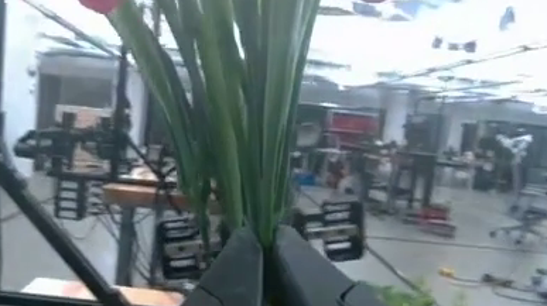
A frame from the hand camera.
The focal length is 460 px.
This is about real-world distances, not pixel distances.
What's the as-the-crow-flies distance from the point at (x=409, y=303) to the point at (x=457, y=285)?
3474 mm
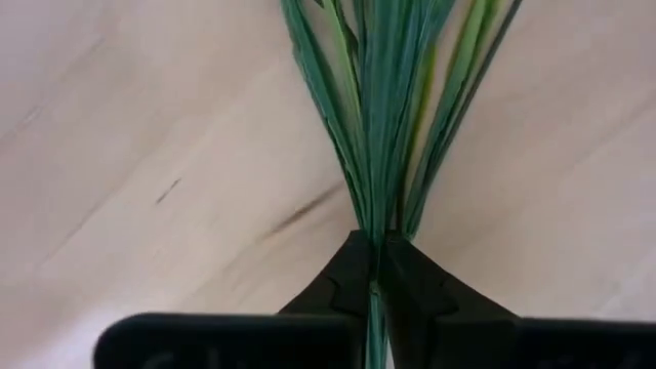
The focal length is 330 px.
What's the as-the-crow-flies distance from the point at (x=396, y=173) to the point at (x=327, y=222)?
26 mm
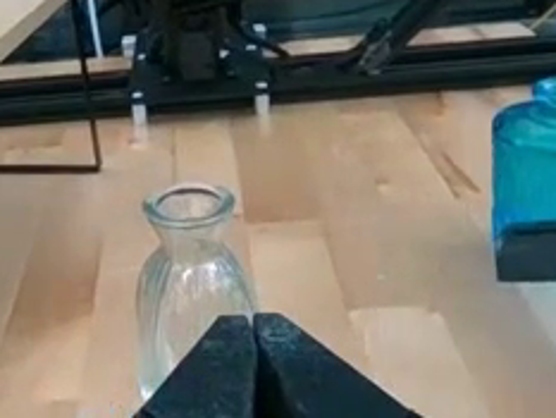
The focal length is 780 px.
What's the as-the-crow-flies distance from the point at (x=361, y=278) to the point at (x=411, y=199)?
102 mm
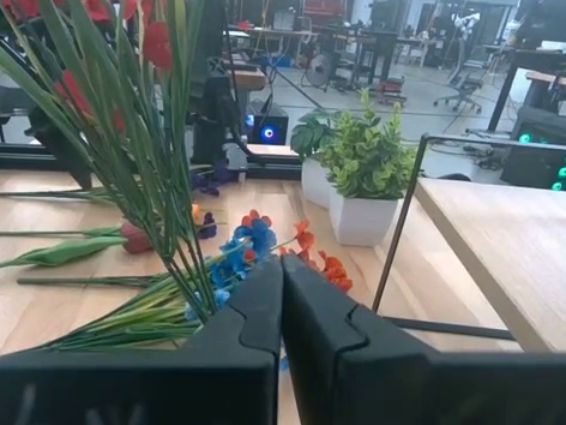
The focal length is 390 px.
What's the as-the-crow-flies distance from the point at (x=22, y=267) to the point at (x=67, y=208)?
135 mm
